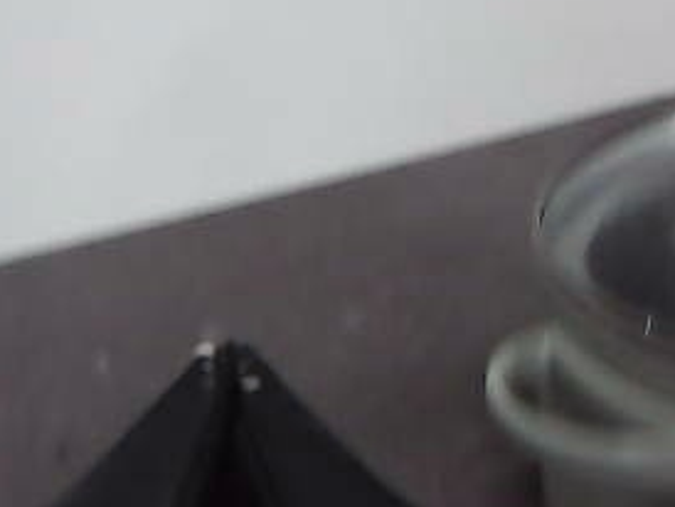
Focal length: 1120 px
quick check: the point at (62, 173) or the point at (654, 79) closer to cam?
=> point at (62, 173)
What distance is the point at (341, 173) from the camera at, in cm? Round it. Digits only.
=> 85
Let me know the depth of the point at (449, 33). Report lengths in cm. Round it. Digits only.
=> 83
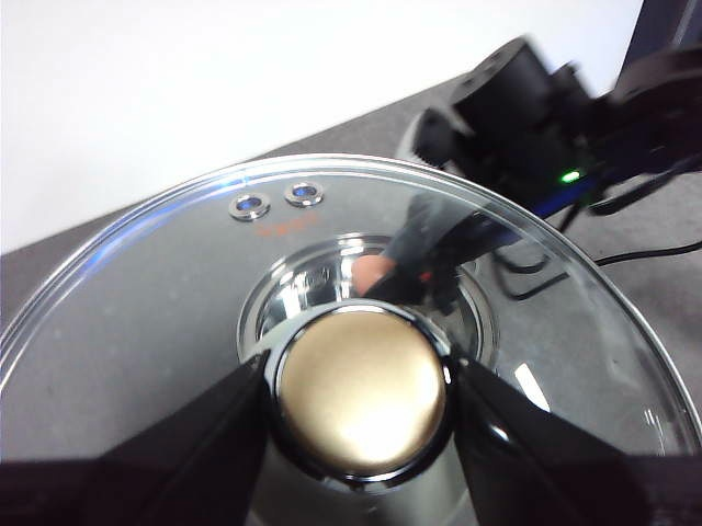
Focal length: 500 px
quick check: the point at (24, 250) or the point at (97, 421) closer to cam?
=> point at (97, 421)
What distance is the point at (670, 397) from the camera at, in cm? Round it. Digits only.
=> 16
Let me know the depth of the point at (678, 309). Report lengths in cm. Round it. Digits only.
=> 65
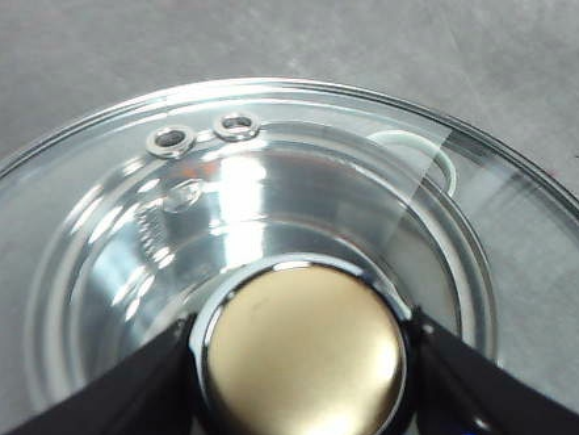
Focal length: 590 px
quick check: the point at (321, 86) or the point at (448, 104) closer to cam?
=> point at (321, 86)
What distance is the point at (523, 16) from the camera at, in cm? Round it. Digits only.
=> 67
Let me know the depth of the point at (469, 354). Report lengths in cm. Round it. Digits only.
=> 11
